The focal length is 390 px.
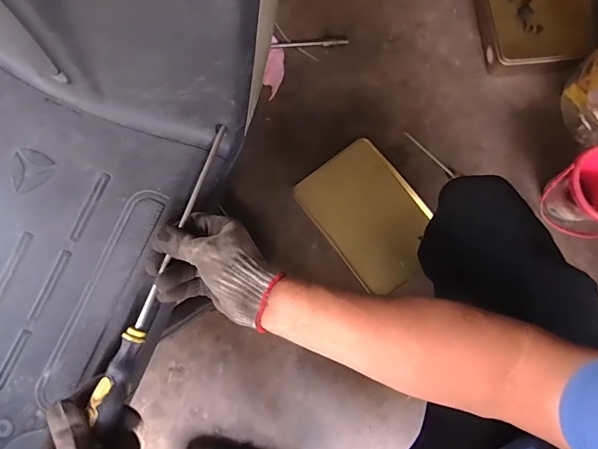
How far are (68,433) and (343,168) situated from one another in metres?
0.667

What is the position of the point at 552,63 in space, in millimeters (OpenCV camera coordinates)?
(582, -369, 885)

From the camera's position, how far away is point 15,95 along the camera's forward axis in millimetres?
434

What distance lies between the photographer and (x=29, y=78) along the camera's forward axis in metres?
0.434

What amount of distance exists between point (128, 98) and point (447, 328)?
380 millimetres

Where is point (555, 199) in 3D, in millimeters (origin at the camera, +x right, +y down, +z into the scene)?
(539, -53, 813)

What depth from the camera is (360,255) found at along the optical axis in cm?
83.2

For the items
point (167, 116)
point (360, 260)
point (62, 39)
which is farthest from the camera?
point (360, 260)

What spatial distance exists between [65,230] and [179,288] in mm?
145

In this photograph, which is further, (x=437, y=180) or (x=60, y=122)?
(x=437, y=180)

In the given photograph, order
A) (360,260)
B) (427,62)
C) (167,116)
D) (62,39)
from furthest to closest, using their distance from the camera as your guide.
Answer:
(427,62), (360,260), (167,116), (62,39)

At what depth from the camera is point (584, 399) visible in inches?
9.74

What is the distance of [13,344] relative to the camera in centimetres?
41.1

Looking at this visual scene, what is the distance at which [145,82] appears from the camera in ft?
1.229

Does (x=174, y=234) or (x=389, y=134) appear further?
(x=389, y=134)

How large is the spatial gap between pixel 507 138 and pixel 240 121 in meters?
0.710

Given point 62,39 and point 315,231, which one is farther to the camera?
point 315,231

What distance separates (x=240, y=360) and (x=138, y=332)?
467 millimetres

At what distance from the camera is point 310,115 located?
887 mm

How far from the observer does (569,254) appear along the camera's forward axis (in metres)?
0.850

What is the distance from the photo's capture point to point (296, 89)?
34.94 inches

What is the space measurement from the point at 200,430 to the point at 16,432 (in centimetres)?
43.8

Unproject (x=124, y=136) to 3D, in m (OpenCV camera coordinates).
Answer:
(-0.190, -0.096, 0.423)
